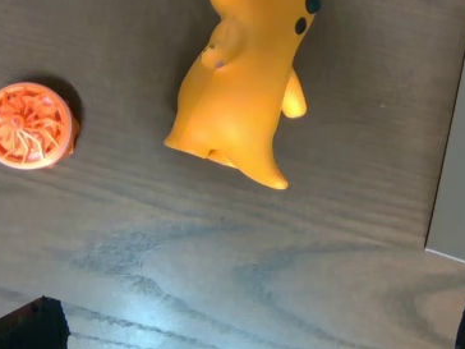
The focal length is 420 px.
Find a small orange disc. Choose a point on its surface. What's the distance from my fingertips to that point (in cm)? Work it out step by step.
Where the fingertips would meet: pixel (253, 321), depth ≈ 9.5 cm
Small orange disc: pixel (30, 127), depth ≈ 24.4 cm
Ahead = object depth - fingertip depth = 24.4 - 9.5 = 14.9 cm
Right of the fingertips ≈ -13.3 cm
Down from the fingertips ≈ -6.2 cm
Total distance = √(ahead² + right² + down²) = √(14.9² + (-13.3)² + (-6.2)²) = 20.9 cm
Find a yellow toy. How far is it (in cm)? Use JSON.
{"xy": [240, 88], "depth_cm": 21.8}
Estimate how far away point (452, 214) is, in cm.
27.6
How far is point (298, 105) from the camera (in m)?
0.274
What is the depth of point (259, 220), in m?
0.287
